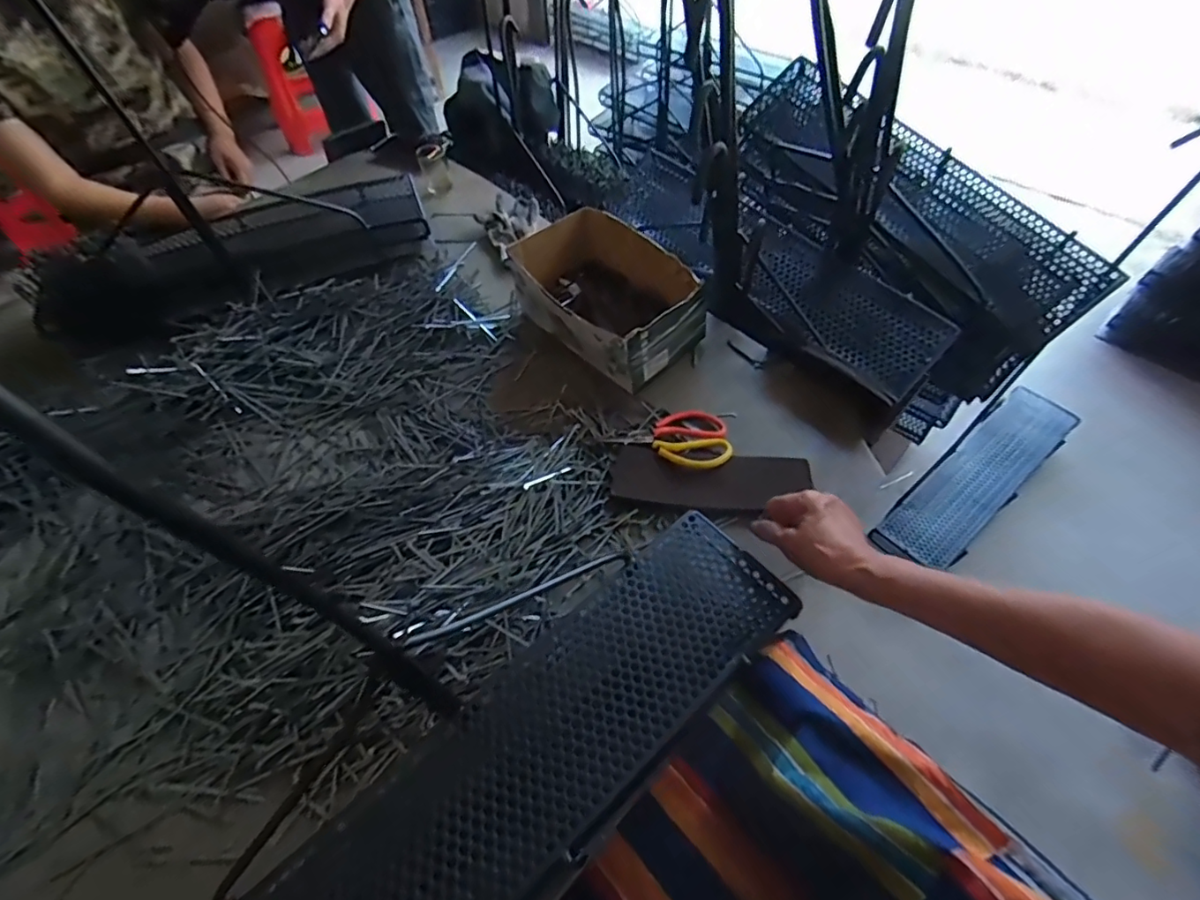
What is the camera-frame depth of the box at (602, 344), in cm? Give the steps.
Opposite edges: (532, 233), (689, 351)
Actual size parallel to the image plane ≈ 31.0 cm
Apparent size = √((689 − 532)² + (351 − 233)²) = 196 px
Focal length ≈ 530 px
Depth = focal length × actual size / apparent size = 530 × 31.0 / 196 = 83.8 cm
